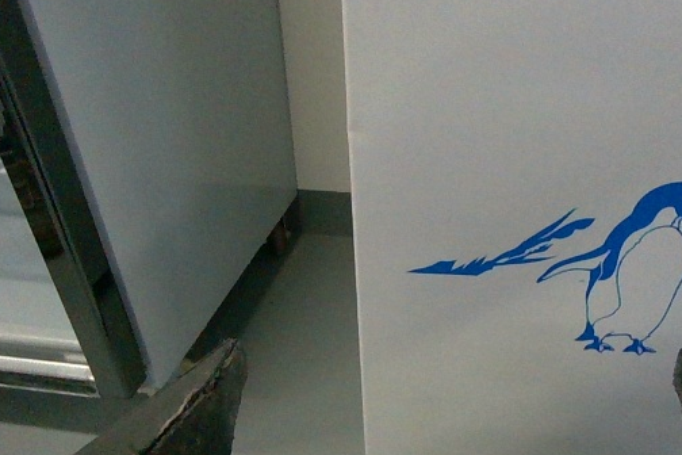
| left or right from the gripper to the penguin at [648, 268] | Right. |
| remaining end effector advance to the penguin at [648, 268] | 20.0 cm. |
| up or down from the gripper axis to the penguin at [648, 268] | Down. |
